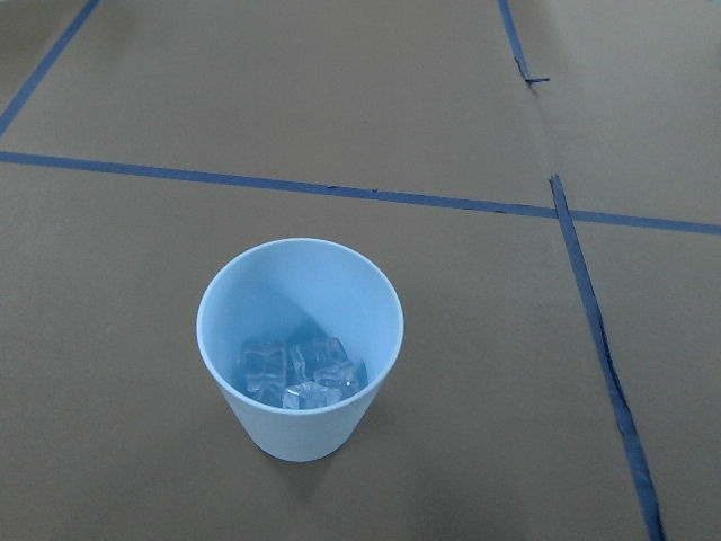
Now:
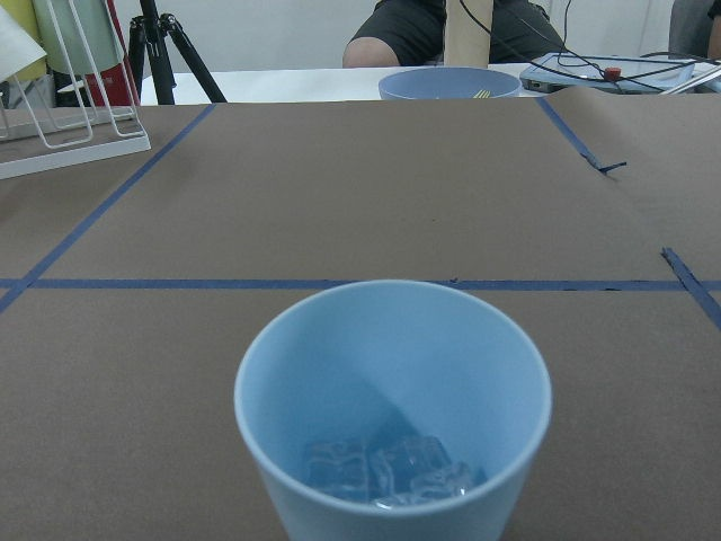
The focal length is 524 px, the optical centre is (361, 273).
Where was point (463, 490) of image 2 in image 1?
[348, 381]
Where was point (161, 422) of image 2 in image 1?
[128, 303]
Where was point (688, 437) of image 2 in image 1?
[517, 340]
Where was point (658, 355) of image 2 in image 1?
[517, 274]
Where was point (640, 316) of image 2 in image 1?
[514, 238]
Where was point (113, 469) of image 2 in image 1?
[93, 339]
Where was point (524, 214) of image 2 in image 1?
[448, 124]
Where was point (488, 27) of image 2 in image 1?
out of view
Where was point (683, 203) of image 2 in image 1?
[584, 128]
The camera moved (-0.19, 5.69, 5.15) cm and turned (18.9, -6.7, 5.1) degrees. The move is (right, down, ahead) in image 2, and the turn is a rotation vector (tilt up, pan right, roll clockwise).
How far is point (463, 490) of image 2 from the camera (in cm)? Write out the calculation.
Same point in image 1: (348, 381)
Lens distortion: small
With the camera's turn undone = (348, 381) rotated by (-18.9, 6.7, -5.1) degrees = (432, 581)
Disparity in y = 581 − 490 = 91 px
Pixels from centre = 581 − 273 = 308 px
Depth = (focal length × move down − pixels from centre × move ahead) / disparity = (524 × 5.69 − 308 × 5.15) / 91 = (2981.56 − 1586.2) / 91 = 1395.36 / 91 = 15.3 cm
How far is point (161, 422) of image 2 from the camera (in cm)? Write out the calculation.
Same point in image 1: (128, 303)
Lens distortion: small
With the camera's turn undone = (128, 303) rotated by (-18.9, 6.7, -5.1) degrees = (194, 500)
Disparity in y = 500 − 422 = 78 px
Pixels from centre = 500 − 273 = 227 px
Depth = (focal length × move down − pixels from centre × move ahead) / disparity = (524 × 5.69 − 227 × 5.15) / 78 = (2981.56 − 1169.05) / 78 = 1812.51 / 78 = 23.2 cm
